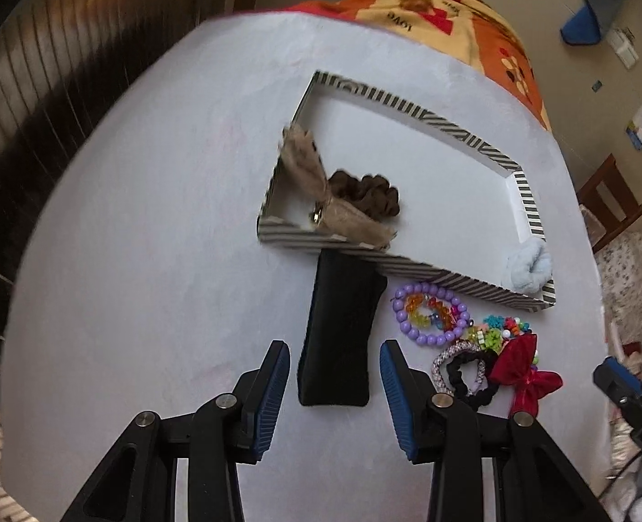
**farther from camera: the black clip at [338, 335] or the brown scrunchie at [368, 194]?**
The brown scrunchie

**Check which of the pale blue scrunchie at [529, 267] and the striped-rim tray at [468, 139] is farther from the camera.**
The striped-rim tray

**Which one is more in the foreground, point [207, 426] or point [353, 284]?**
Point [207, 426]

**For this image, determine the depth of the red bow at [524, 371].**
20.1 cm

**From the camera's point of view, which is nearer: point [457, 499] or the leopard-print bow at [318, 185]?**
Point [457, 499]

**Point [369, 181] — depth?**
23.6 cm

